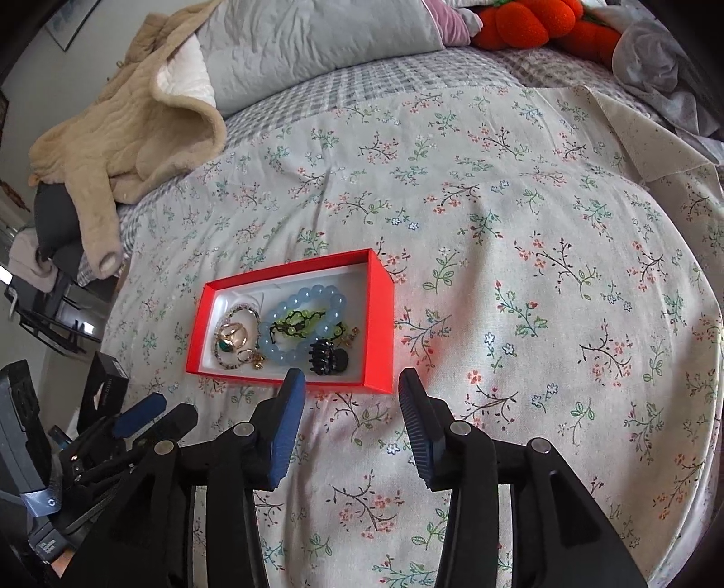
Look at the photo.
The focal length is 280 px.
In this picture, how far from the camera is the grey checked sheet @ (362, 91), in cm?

37.6 centimeters

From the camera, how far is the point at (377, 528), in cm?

15.0 centimeters

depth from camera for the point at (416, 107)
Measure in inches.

12.3 inches

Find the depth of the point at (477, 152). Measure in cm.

29.4 centimeters

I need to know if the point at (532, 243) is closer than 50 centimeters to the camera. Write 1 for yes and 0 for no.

1

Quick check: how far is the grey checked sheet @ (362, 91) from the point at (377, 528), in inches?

22.6 inches

